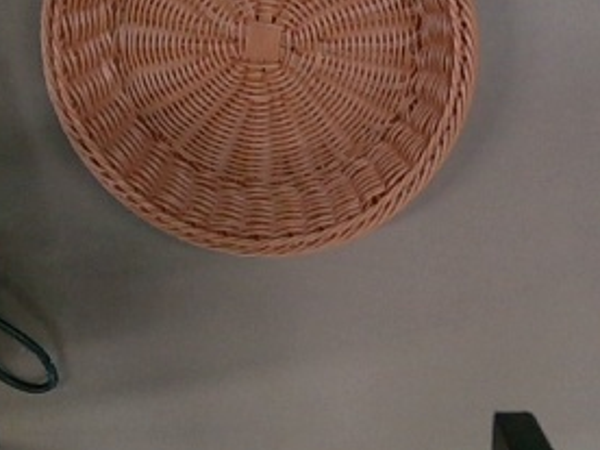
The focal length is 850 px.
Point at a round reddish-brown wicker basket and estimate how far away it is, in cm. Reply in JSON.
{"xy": [259, 25], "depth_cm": 60.8}
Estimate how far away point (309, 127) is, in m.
0.627
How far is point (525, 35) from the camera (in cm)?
61.7
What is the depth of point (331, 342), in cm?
68.8
